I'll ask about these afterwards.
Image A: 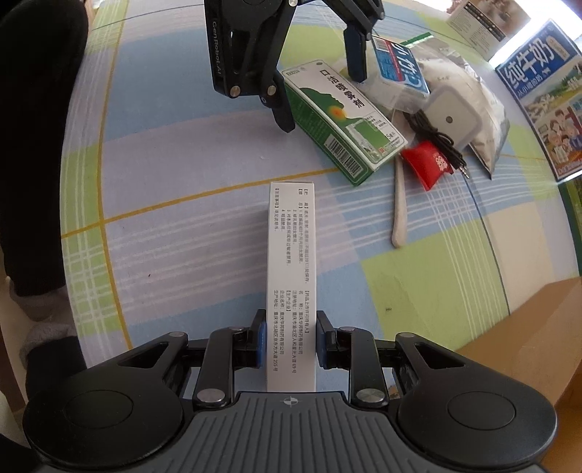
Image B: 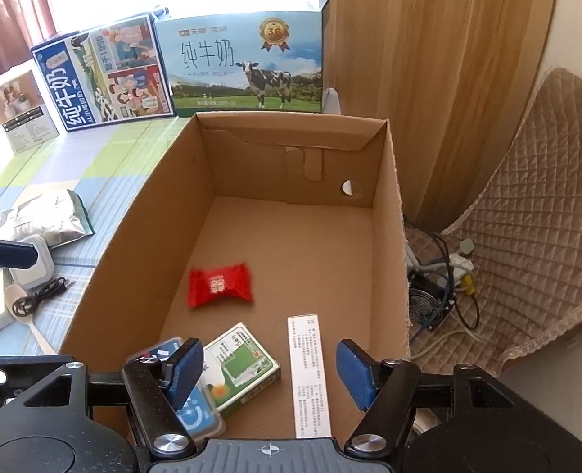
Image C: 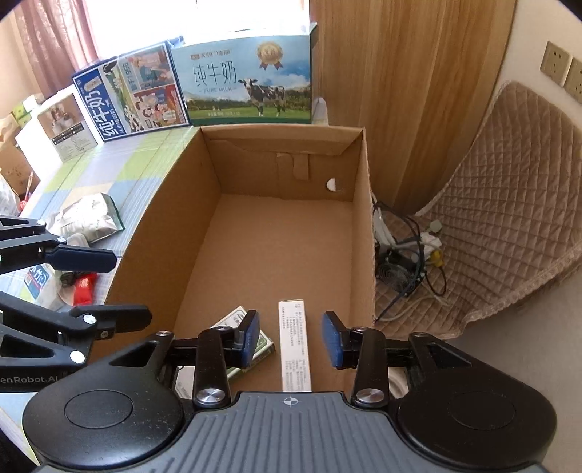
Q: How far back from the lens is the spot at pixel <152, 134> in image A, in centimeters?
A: 16.3
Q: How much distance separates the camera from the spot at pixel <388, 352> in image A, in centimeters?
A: 8.4
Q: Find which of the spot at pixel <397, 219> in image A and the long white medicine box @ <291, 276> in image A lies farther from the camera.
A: spot at pixel <397, 219> in image A
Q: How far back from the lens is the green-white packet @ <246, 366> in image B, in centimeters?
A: 25.6
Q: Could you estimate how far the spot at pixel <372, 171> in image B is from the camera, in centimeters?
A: 36.1
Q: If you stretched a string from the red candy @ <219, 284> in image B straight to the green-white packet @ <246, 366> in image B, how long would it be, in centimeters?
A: 10.1
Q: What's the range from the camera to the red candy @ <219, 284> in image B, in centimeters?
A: 33.2
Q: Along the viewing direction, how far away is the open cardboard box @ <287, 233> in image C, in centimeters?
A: 36.3
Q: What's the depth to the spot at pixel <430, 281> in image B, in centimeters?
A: 62.2
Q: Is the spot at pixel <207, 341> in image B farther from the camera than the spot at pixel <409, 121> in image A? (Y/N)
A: Y
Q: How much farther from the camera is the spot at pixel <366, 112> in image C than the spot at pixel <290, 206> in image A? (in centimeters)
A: 46.5
